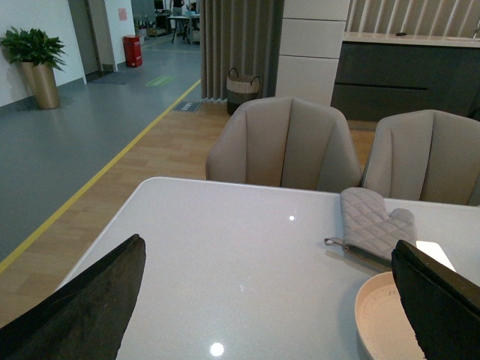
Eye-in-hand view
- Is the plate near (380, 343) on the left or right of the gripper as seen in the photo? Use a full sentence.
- To grasp the plate near (380, 343), the jaws have to slide right.
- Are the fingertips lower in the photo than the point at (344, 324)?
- No.
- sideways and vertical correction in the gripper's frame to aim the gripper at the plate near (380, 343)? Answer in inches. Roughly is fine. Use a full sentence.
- To line the gripper up with the plate near (380, 343) in its own frame, it should move 8 in right and 14 in down.
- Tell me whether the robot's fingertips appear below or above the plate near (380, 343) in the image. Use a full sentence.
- In the image, the robot's fingertips are above the plate near (380, 343).
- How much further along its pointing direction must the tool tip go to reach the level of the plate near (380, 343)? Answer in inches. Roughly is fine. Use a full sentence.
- Measured along the approach axis, the fingertips are short of the plate near (380, 343) by 7 in.
